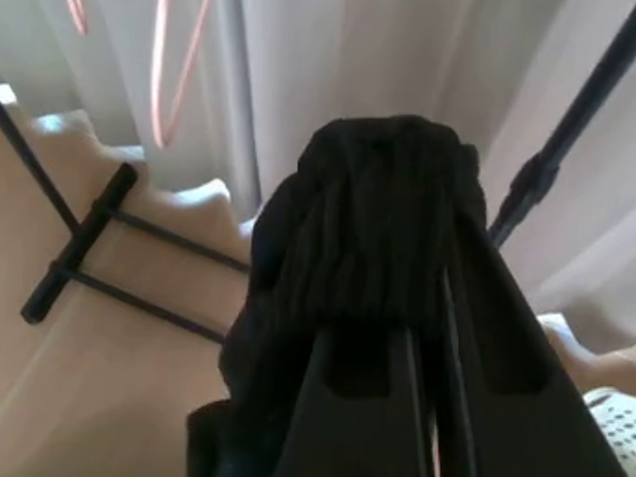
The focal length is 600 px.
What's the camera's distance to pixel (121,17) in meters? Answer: 0.93 m
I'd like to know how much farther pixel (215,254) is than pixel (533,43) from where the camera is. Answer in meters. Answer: 0.72 m
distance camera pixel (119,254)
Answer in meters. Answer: 1.38 m
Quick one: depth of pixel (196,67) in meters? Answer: 1.03 m
